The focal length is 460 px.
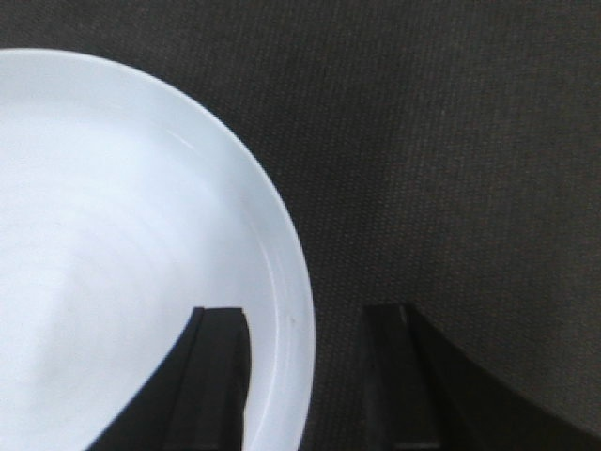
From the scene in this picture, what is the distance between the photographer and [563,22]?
0.633 feet

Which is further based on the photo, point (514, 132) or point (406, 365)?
point (514, 132)

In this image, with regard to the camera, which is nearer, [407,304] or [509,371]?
[407,304]

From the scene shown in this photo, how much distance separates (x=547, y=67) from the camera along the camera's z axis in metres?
0.19

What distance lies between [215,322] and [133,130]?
9.3cm

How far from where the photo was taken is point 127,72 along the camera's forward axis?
0.500ft

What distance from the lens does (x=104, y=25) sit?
7.00 inches

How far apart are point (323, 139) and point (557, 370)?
0.392 feet

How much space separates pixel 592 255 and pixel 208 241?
0.467 feet

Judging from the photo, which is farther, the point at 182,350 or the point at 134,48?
the point at 134,48

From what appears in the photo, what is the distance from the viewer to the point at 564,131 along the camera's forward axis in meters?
0.18

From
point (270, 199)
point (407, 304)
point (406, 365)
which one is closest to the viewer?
point (406, 365)

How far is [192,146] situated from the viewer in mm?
161

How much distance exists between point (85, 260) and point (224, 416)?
0.355 ft

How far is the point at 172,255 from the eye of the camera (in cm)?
16.2

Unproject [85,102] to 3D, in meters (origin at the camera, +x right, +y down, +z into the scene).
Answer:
(-0.073, -0.037, 0.160)

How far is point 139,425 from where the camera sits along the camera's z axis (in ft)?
0.24

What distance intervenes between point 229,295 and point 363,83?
9.7 centimetres

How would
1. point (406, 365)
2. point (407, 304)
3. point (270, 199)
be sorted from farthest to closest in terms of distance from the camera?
point (270, 199) > point (407, 304) > point (406, 365)

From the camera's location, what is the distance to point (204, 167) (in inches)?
6.35

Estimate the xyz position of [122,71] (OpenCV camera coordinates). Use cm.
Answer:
(-5.8, -4.5, 15.2)

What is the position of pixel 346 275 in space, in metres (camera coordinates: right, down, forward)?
(0.017, 0.024, 0.168)
